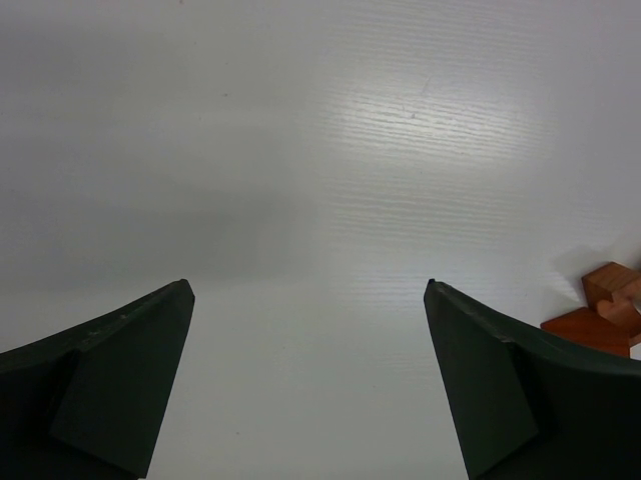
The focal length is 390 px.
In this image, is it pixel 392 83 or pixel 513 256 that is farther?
pixel 513 256

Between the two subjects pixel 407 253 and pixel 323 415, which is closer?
pixel 407 253

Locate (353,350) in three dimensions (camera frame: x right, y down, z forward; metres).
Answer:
(0.022, 0.085, 0.301)

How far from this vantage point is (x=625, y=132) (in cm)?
27.6

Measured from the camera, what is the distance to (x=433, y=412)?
334 millimetres

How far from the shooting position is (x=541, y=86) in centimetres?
25.6

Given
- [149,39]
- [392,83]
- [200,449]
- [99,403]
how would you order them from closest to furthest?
[99,403]
[149,39]
[392,83]
[200,449]

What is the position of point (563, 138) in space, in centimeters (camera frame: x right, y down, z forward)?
(16.6, -7.1, 27.0)

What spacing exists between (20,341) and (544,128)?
38.3cm

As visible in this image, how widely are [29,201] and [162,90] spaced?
0.346 feet

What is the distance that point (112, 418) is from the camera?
9.4 cm

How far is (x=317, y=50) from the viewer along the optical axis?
230mm

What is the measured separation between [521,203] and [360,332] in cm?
15.1

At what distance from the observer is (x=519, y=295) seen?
308 millimetres

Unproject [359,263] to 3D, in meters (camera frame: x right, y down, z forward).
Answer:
(0.025, 0.016, 0.278)

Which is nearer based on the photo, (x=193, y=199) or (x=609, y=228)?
(x=193, y=199)

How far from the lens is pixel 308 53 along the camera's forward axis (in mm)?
229

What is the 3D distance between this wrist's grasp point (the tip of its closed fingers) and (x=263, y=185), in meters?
0.12

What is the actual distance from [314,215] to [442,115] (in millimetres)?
105

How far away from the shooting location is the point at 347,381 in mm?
310

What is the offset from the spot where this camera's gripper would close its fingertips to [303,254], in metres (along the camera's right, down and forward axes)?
(-0.007, -0.009, 0.121)

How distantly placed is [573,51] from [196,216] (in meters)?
0.27

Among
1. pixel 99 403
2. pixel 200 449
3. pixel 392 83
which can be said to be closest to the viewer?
pixel 99 403

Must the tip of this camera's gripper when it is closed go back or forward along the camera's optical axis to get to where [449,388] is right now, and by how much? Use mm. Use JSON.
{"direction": "back", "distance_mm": 27}

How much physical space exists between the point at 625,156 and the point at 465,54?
14.7cm

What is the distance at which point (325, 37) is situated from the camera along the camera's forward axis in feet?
0.75

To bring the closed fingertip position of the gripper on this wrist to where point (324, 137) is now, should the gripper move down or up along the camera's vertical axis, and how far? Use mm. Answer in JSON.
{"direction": "up", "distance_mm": 83}
